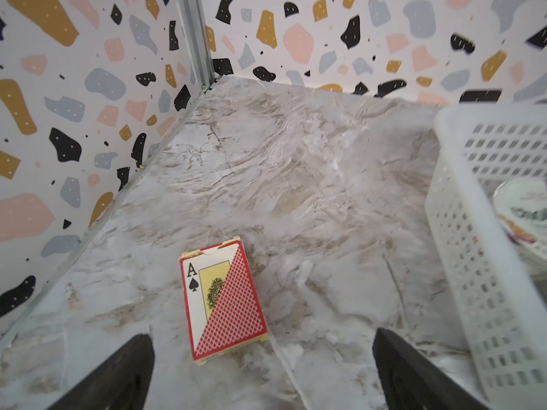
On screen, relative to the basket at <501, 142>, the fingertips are lower.
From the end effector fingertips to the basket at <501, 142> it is 30 cm.
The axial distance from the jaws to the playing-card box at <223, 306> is 9 cm.
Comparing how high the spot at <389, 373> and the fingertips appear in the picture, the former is lower.
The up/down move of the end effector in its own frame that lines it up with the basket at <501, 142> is 4 cm up.
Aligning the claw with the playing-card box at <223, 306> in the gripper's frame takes 4 cm to the left and 7 cm down.
